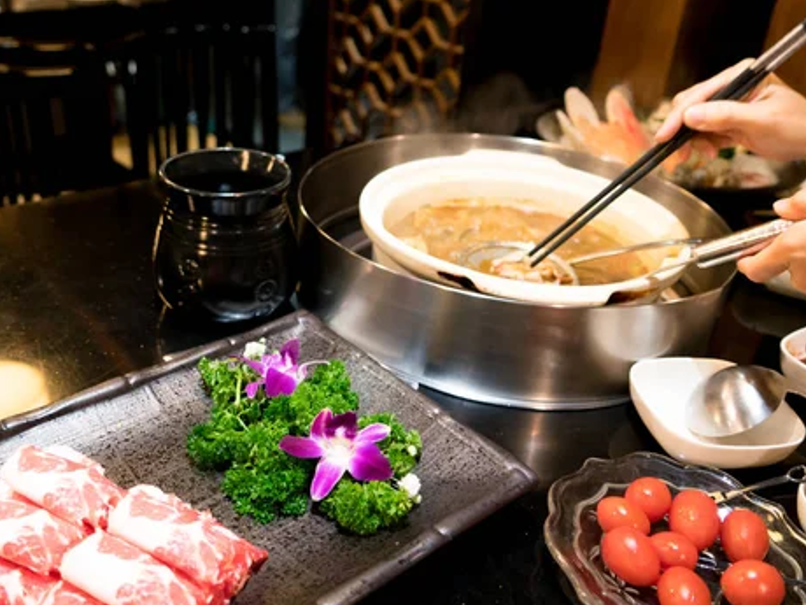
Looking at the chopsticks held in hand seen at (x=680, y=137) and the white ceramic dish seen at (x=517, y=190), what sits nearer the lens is the chopsticks held in hand.
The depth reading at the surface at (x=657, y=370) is 27.7 inches.
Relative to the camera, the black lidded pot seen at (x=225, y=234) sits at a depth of 27.4 inches.
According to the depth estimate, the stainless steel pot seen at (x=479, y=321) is 26.5 inches from the camera.
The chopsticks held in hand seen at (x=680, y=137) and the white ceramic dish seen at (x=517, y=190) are 6.7 inches apart.
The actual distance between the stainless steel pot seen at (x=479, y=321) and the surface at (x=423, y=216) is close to 7.0 inches.
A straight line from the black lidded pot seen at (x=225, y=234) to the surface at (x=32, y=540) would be 9.6 inches long.
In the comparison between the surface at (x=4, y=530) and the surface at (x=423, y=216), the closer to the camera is the surface at (x=4, y=530).
